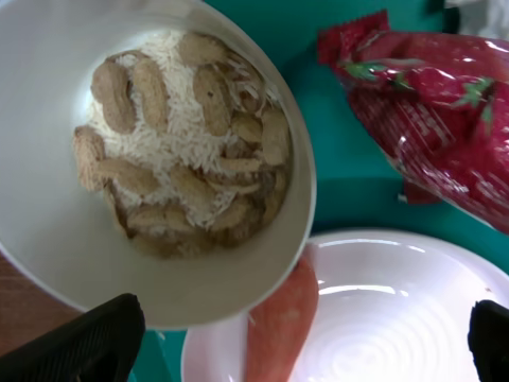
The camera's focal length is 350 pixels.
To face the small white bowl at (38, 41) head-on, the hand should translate 8.1 centimetres to the left and 6.8 centimetres up.
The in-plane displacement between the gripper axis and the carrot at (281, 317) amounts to 1.0 centimetres to the left and 3.9 centimetres down.
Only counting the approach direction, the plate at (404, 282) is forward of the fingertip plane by 6.4 centimetres.
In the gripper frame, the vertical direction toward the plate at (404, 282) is down.
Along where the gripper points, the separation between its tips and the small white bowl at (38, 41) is 4.3 centimetres.
